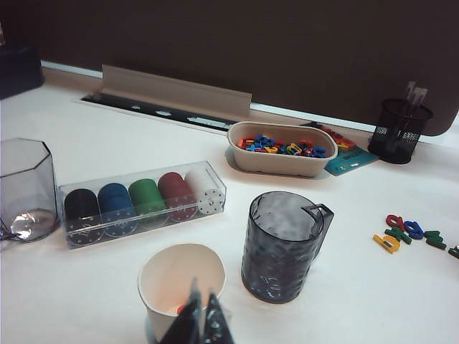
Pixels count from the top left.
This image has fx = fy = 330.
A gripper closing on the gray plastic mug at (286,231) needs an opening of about 7 centimeters.
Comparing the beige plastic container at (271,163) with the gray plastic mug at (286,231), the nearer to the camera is the gray plastic mug.
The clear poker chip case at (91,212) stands 4 centimeters high.
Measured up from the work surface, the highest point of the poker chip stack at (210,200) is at 4 centimeters.
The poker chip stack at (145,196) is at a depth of 42 centimeters.
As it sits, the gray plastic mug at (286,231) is 10 centimeters tall.
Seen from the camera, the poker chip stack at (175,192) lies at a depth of 44 centimeters.
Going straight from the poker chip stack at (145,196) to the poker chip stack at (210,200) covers 9 centimeters.
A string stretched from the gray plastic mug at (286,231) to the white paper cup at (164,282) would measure 16 centimeters.
